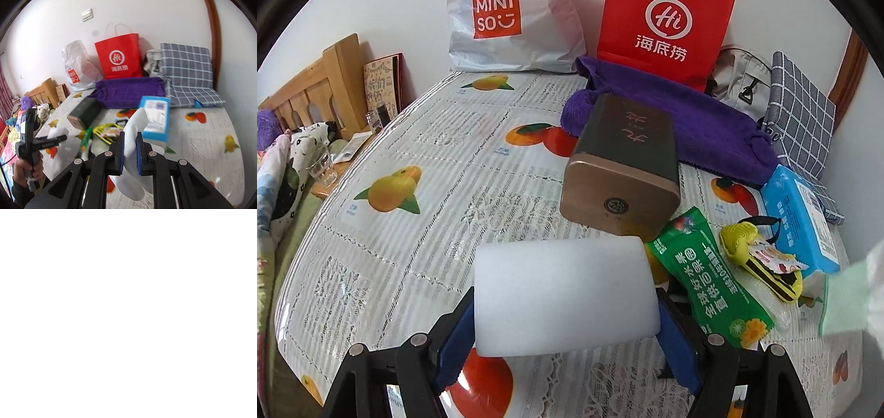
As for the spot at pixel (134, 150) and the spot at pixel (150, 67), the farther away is the spot at pixel (150, 67).
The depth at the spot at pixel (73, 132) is 33.2 centimeters.
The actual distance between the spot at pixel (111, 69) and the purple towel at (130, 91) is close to 19.3 centimeters.
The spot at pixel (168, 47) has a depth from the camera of 36.8 centimeters.
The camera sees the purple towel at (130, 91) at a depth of 47.0 centimeters.
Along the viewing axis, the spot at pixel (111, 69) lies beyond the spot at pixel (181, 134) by 28.2 centimeters.
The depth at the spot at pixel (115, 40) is 41.5 centimeters.
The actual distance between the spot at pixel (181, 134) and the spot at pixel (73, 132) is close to 38.1 centimeters.
